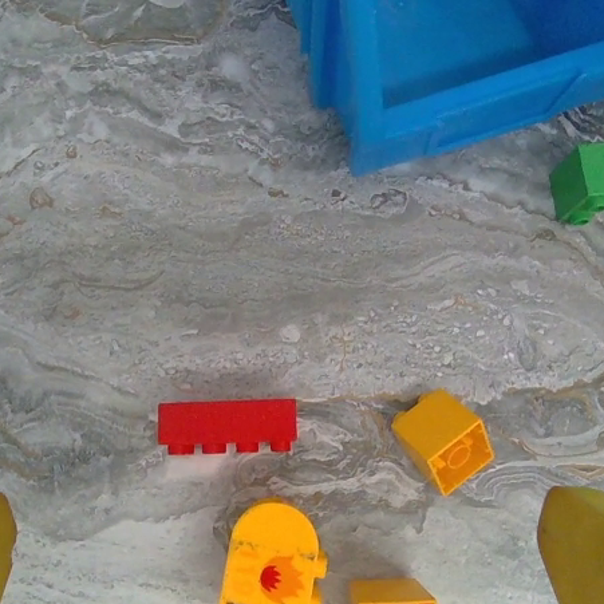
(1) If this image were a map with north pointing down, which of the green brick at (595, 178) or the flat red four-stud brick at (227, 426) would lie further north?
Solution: the flat red four-stud brick
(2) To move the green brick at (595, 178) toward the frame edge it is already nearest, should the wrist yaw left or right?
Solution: left
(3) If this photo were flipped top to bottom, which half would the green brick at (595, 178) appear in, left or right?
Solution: right
